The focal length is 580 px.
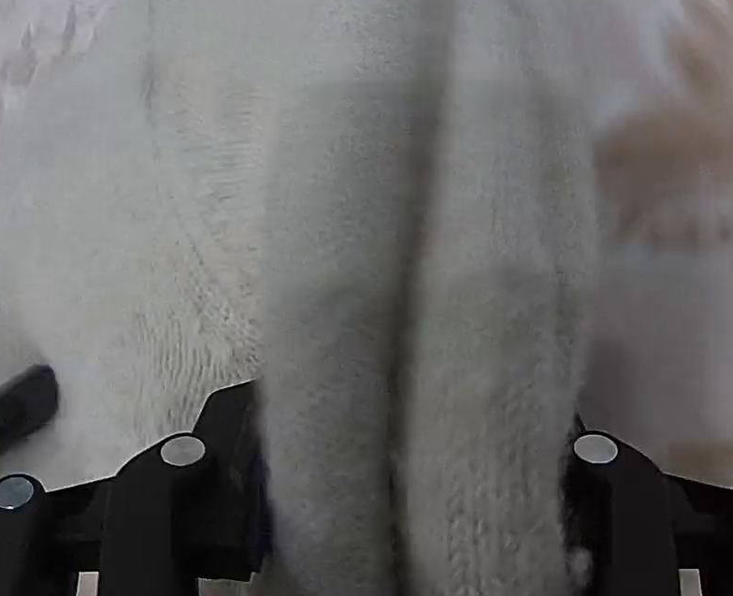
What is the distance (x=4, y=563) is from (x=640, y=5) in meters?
0.164

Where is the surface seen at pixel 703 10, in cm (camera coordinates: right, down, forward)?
(7.7, -6.2, 10.4)

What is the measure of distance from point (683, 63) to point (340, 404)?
0.102 metres

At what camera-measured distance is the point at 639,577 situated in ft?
0.198

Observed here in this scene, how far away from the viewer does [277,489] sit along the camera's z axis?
0.085 metres

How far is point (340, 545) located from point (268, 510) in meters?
0.012

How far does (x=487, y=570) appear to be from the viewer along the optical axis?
74 mm

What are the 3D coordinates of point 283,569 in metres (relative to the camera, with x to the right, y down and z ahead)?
(-0.013, 0.041, 0.081)

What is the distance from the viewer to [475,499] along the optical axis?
3.00 inches

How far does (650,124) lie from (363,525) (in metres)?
0.100

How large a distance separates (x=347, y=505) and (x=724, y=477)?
0.271 ft

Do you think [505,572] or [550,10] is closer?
[505,572]

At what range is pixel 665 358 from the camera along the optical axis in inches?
4.57

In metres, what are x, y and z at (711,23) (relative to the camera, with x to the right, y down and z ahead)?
(0.078, -0.059, 0.103)

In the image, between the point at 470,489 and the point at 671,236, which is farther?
the point at 671,236

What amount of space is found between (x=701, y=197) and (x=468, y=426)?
0.072m

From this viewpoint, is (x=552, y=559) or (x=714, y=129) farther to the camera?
(x=714, y=129)

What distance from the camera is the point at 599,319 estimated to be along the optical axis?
0.123 meters

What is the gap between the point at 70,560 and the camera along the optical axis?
0.240 ft

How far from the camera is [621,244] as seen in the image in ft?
0.389

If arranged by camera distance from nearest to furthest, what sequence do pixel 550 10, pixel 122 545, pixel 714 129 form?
pixel 122 545, pixel 714 129, pixel 550 10

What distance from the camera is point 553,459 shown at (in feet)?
0.261

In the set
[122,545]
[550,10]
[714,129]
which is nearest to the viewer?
[122,545]
